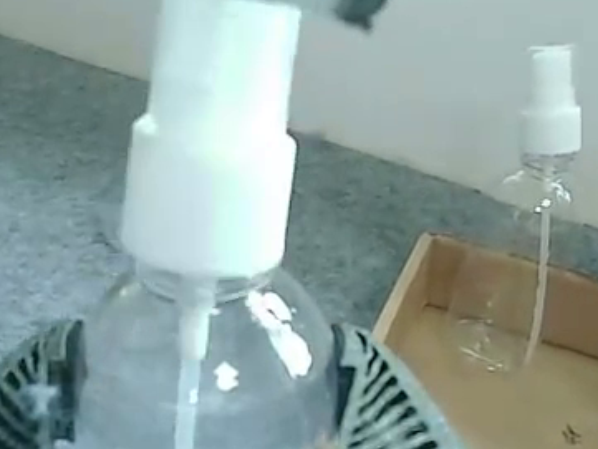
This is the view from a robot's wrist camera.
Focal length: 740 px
1. Which sits in front relative to the camera, the bottle at pixel (497, 307) or the white cap at pixel (552, 110)?
the white cap
